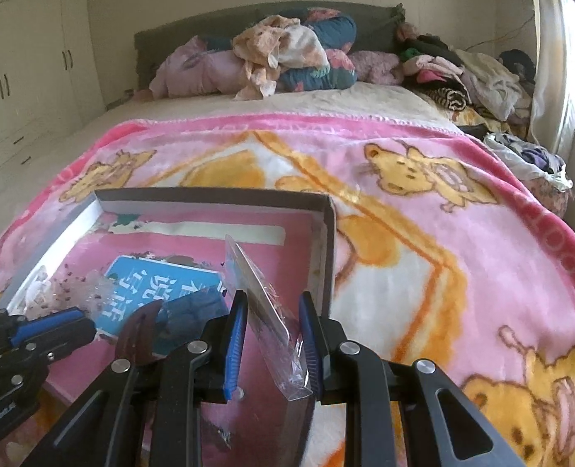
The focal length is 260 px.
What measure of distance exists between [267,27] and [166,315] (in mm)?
1152

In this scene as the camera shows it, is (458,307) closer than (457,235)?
Yes

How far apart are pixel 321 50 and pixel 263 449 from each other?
1125 millimetres

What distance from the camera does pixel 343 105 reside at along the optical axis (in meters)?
0.726

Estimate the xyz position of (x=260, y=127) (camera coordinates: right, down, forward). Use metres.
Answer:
(-0.053, -0.213, 0.480)

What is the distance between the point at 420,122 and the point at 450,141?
20.4 cm

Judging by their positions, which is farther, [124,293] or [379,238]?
[379,238]

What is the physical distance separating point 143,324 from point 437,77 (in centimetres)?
155.6

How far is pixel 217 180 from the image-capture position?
33.1 cm

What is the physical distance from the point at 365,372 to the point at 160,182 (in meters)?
0.367

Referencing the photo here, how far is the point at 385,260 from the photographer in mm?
213

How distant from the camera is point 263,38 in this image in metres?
0.811

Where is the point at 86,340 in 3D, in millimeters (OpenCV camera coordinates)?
(-118, 64, 106)

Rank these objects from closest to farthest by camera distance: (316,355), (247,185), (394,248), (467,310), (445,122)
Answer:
(316,355) → (467,310) → (394,248) → (247,185) → (445,122)

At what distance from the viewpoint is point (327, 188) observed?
31.7 centimetres

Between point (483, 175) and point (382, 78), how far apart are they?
3.854 feet

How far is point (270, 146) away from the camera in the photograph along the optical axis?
0.411m

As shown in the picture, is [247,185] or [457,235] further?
[247,185]

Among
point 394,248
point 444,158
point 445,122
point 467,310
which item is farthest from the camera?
point 445,122

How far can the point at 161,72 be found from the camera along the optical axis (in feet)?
4.120

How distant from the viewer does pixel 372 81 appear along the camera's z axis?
117.3cm

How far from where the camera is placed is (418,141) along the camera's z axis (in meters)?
0.429

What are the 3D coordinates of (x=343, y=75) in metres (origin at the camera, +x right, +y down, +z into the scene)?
(0.245, -0.660, 0.901)
